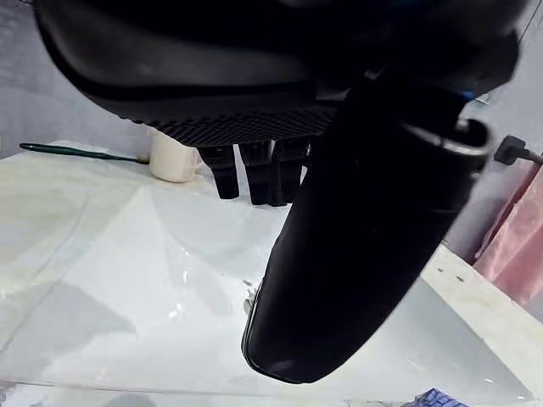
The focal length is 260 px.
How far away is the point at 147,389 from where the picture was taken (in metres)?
0.168

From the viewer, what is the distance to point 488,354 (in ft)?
1.081

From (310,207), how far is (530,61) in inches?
29.35

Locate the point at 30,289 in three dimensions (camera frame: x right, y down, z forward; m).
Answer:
(-0.191, 0.056, 0.191)

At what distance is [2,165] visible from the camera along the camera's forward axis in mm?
328

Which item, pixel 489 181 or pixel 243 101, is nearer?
pixel 243 101

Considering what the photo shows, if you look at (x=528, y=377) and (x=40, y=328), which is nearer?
(x=40, y=328)

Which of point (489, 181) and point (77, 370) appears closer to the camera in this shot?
point (77, 370)

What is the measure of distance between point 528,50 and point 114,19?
756 millimetres

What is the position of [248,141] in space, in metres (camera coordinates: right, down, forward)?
(-0.011, -0.023, 0.078)

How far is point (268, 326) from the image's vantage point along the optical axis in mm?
67

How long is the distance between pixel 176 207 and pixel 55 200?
0.147 meters

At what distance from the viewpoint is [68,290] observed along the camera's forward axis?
0.208 metres

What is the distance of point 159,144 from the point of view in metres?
0.403

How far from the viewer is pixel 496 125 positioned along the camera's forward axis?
554 millimetres

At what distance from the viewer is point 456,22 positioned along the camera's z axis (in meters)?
0.040

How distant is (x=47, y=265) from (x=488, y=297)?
2.200 feet
